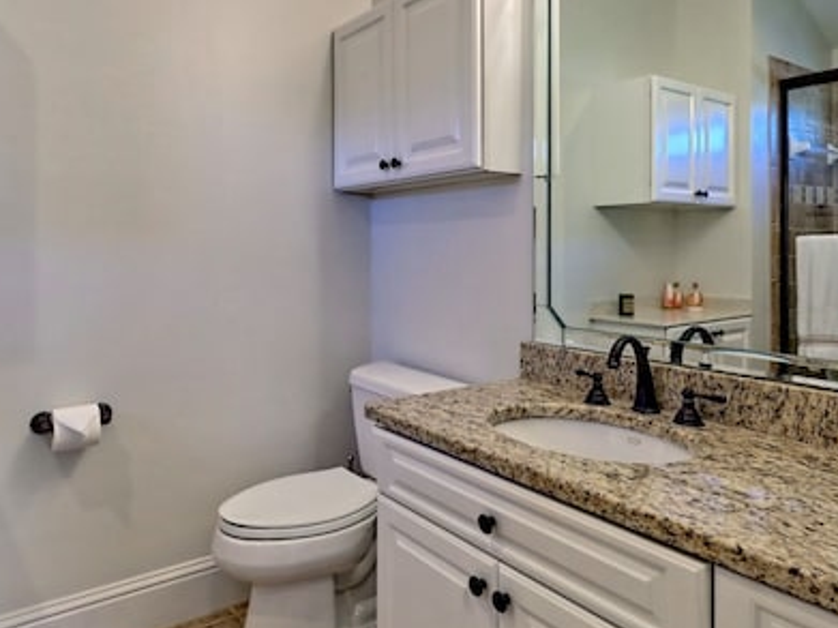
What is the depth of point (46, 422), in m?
1.812
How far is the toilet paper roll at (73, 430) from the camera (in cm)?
177.8
